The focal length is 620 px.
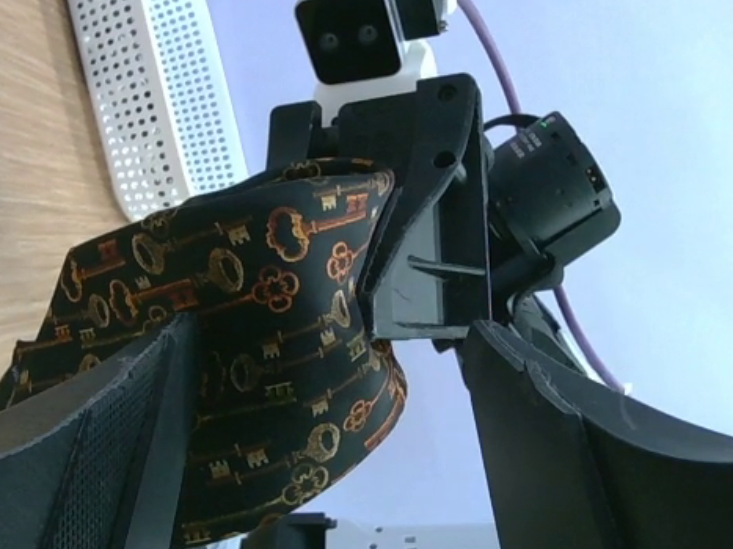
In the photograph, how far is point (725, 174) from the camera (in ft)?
2.48

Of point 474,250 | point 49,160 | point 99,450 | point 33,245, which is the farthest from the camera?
point 49,160

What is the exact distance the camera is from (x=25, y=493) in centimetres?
6.7

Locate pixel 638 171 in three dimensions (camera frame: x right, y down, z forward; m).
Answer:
(0.334, -0.127, 0.764)

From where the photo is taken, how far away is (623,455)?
0.235 ft

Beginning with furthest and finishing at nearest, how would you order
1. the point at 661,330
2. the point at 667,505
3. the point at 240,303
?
the point at 661,330
the point at 240,303
the point at 667,505

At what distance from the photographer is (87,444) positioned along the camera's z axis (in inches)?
3.28

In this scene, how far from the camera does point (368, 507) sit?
80.9cm

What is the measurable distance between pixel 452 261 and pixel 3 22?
1.445 ft

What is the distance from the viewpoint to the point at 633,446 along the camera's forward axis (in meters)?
0.07

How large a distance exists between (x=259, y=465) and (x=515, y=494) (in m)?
0.06

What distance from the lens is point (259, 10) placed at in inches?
30.97

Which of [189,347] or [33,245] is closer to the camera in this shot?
[189,347]

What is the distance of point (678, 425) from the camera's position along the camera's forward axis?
0.09 metres

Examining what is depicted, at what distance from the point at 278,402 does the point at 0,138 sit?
0.40 meters

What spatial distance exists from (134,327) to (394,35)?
0.581ft

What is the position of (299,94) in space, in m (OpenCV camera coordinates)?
(-0.088, -0.233, 0.791)

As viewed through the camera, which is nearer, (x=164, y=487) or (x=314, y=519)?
(x=164, y=487)

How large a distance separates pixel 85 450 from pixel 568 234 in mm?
283

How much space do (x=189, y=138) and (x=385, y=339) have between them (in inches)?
26.58

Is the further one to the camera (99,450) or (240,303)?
(240,303)

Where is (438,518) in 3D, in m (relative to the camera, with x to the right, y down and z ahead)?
(0.092, 0.314, 0.802)

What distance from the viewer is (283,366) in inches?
5.53
